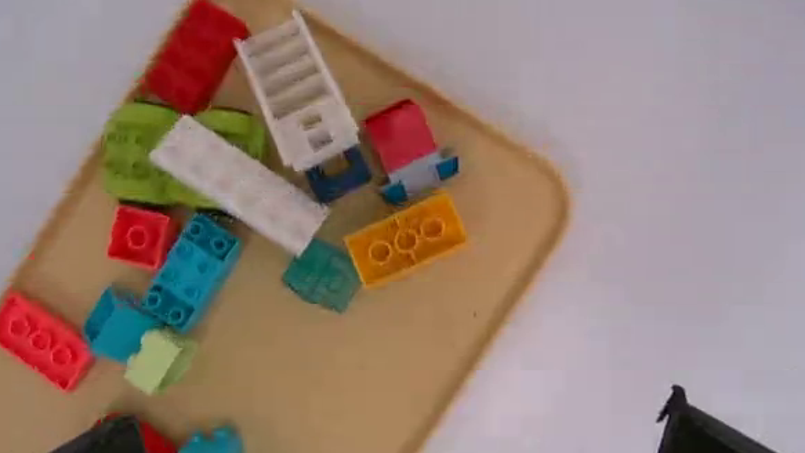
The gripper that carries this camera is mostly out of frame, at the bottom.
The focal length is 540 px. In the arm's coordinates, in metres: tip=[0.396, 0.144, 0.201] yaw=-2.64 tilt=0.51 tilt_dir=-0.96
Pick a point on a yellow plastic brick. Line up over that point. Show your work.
Yellow plastic brick: pixel (425, 231)
Going straight down, the gripper lands at: (424, 318)
Offset right in the picture ≈ 0.002 m
Offset up in the picture ≈ 0.050 m
Picture right, in the arm's axes = (cos(yaw), sin(yaw)) = (cos(-2.64), sin(-2.64)) = (-0.877, -0.481)
Picture up, in the arm's axes = (-sin(yaw), cos(yaw)) = (0.481, -0.877)
Move = offset right × picture right + offset up × picture up = 0.002 × (-0.877, -0.481) + 0.050 × (0.481, -0.877) = (0.022, -0.045) m
New position = tip + move = (0.396, 0.144) + (0.022, -0.045) = (0.418, 0.099) m
Distance to move = √(0.022² + (-0.045)²) = 0.050 m
Lined up before moving (within 0.02 m)? 0.050 ≥ 0.02, so no
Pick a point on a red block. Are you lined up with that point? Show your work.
Red block: pixel (49, 347)
Going straight down, the gripper lands at: (424, 318)
Offset right in the picture ≈ -0.228 m
Offset up in the picture ≈ -0.018 m
Picture right, in the arm's axes = (cos(yaw), sin(yaw)) = (cos(-2.64), sin(-2.64)) = (-0.877, -0.481)
Picture up, in the arm's axes = (-sin(yaw), cos(yaw)) = (0.481, -0.877)
Move = offset right × picture right + offset up × picture up = -0.228 × (-0.877, -0.481) + (-0.018) × (0.481, -0.877) = (0.191, 0.125) m
New position = tip + move = (0.396, 0.144) + (0.191, 0.125) = (0.587, 0.269) m
Distance to move = √(0.191² + 0.125²) = 0.228 m
Lined up (within 0.02 m)? 0.228 ≥ 0.02, so no
